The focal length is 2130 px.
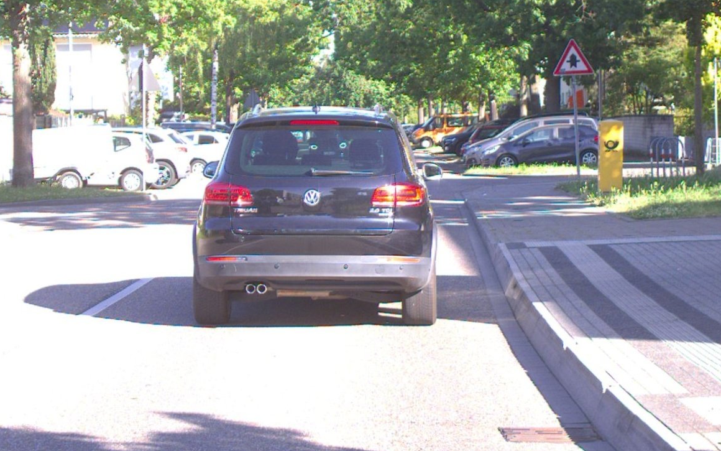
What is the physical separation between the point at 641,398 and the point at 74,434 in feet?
9.48

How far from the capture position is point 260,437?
35.1 feet

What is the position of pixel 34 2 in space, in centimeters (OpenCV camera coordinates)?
(-695, -470, 4506)

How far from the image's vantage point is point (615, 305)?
1596 centimetres

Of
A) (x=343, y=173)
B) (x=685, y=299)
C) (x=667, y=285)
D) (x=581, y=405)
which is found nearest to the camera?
(x=581, y=405)

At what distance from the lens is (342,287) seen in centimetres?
1511

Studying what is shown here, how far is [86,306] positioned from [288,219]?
10.9 ft

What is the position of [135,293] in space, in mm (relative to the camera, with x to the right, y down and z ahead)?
(-2005, 599, 18992)

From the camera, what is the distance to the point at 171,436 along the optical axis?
10.8 meters

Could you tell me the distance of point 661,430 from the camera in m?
9.96

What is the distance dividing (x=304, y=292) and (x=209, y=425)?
4093 millimetres

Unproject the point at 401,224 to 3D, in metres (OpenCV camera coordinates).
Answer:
(0.29, -0.01, 15.13)

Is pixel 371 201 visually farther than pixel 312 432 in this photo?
Yes

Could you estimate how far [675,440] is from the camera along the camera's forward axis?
31.7ft

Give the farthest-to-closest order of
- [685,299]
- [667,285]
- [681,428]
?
[667,285], [685,299], [681,428]

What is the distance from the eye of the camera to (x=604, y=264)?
20.0 meters

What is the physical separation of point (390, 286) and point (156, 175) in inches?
1453

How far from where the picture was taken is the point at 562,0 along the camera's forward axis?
67.5 m

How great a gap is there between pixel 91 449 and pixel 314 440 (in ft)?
3.81

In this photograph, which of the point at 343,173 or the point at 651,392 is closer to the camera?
the point at 651,392

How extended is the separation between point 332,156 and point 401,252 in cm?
84

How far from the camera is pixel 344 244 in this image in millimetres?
15067

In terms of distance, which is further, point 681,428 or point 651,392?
point 651,392
